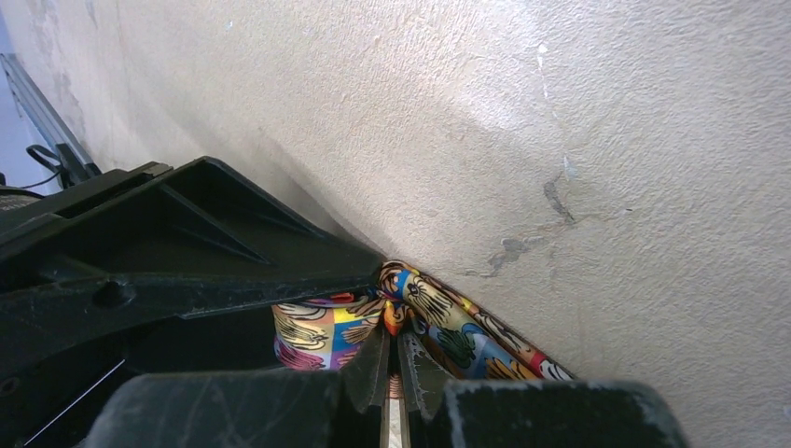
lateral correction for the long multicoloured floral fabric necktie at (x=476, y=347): right
